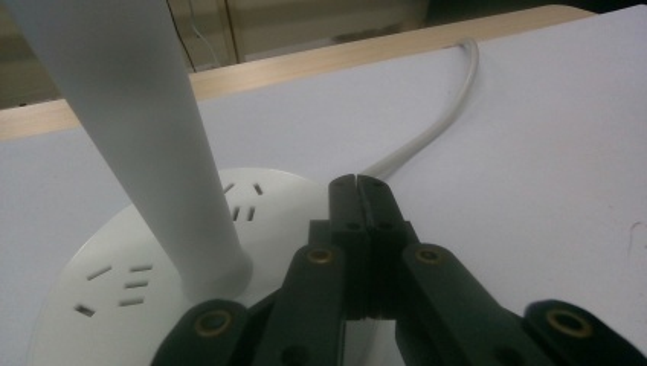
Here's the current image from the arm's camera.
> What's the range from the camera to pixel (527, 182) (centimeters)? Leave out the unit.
18.6
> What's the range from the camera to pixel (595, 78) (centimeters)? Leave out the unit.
27.2
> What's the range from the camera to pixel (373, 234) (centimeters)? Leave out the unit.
7.9
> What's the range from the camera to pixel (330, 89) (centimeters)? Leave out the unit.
26.6
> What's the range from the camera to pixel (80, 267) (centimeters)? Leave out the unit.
11.7
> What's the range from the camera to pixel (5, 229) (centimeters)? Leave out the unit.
17.0
